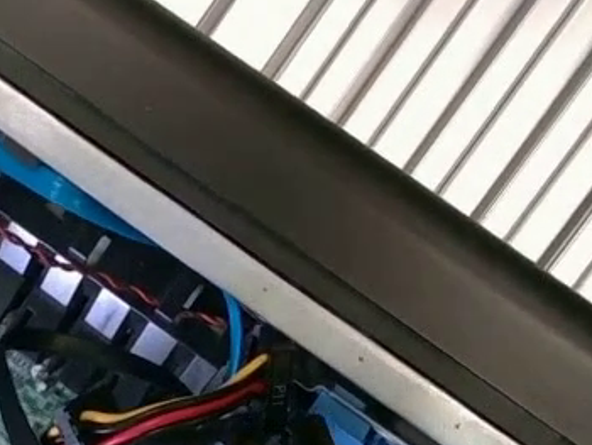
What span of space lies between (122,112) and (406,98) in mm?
202

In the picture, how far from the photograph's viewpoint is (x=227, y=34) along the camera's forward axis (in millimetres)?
334

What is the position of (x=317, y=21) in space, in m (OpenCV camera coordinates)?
(0.010, -0.099, 0.334)

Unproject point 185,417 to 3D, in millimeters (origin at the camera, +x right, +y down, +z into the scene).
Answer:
(-25, 43, 145)

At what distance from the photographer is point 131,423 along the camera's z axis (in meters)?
0.142

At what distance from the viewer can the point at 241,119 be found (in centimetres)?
16.0

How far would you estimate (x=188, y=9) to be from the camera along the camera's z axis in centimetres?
33.4

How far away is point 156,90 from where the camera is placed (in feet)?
0.523

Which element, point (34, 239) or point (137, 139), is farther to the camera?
point (34, 239)

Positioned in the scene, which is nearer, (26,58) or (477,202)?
(26,58)

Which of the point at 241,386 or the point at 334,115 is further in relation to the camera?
the point at 334,115

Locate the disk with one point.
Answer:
[337, 444]

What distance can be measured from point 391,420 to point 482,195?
18.5cm

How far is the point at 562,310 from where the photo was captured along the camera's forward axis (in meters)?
0.164

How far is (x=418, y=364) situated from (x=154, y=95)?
0.090 meters

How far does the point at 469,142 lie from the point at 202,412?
0.229 metres

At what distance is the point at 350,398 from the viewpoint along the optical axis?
180 mm

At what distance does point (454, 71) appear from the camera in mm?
334
